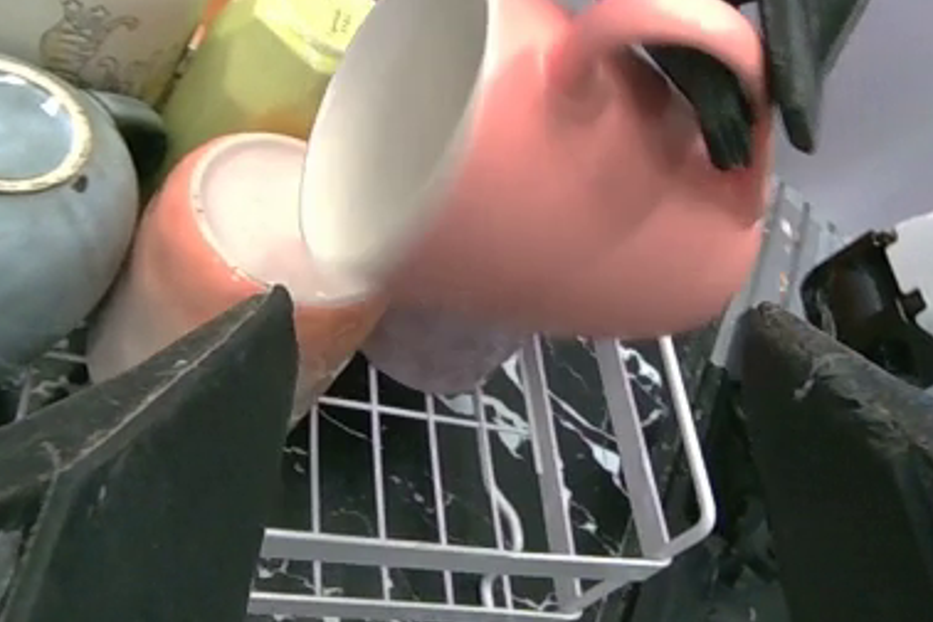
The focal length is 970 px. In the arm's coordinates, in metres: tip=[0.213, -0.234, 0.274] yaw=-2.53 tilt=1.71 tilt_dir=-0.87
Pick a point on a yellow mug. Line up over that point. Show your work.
Yellow mug: pixel (272, 50)
Where the gripper would land: below the image
Error right in the image ≈ -0.036 m
Error up in the image ≈ 0.195 m
Image right, in the arm's axes = (cos(yaw), sin(yaw)) = (cos(-2.53), sin(-2.53)) = (-0.819, -0.574)
Image up, in the arm's axes = (-sin(yaw), cos(yaw)) = (0.574, -0.819)
Move = error right × image right + error up × image up = -0.036 × (-0.819, -0.574) + 0.195 × (0.574, -0.819) = (0.141, -0.139) m
New position = tip + move = (0.213, -0.234) + (0.141, -0.139) = (0.354, -0.373) m
Distance to move = √(0.141² + (-0.139)²) = 0.198 m
Lined up before moving (within 0.02 m)? 0.198 ≥ 0.02, so no
